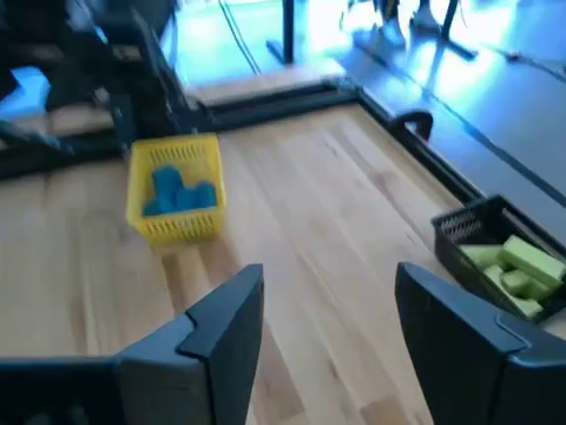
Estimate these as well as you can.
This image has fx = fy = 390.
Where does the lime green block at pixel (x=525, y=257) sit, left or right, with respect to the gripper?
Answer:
right
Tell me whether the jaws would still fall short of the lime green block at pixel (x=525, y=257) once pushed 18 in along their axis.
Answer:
no
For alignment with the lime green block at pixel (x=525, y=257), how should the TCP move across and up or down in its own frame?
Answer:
right: 9.3 in / down: 5.4 in
